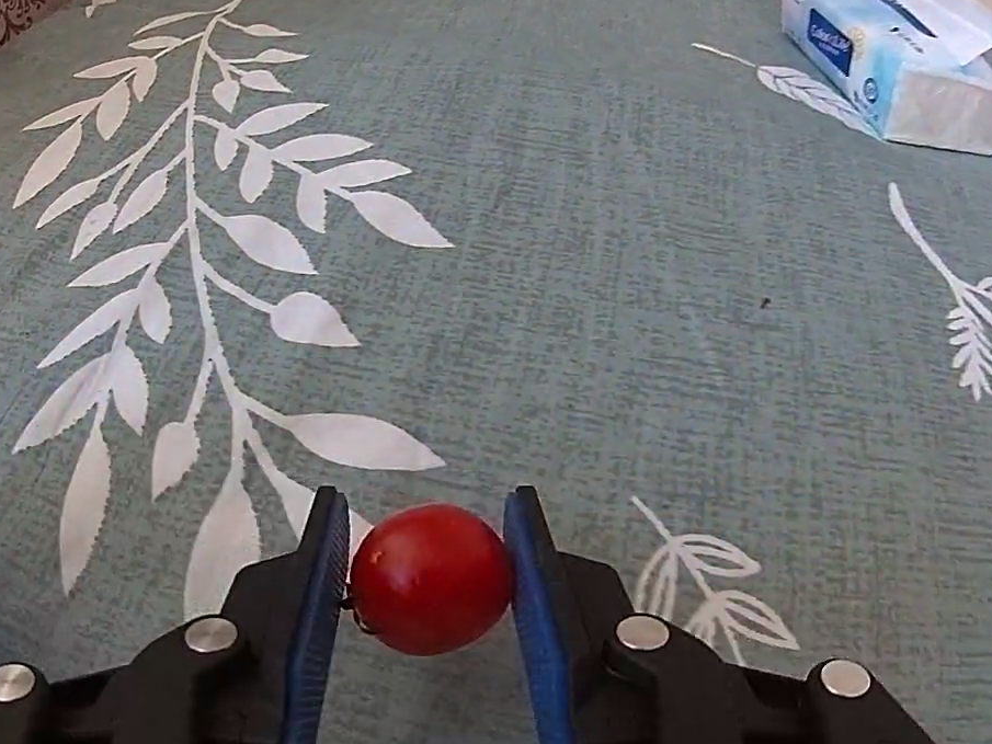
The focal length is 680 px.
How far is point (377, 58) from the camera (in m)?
0.294
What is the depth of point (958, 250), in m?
0.207
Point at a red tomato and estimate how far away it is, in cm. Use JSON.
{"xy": [430, 579], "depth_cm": 10.2}
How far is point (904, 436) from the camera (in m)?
0.159
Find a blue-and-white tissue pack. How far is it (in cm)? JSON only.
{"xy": [899, 39], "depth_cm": 23.5}
